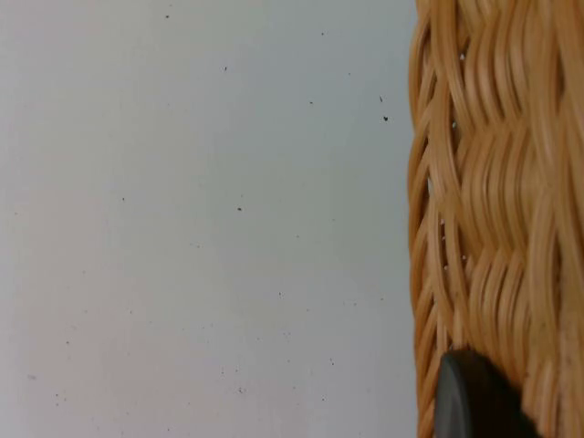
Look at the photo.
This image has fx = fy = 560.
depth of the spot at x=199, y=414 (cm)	24.4
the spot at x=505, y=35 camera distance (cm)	10.0
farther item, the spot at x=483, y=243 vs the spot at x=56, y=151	spot at x=56, y=151
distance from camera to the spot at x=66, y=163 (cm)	22.9
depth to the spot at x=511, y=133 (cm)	10.0
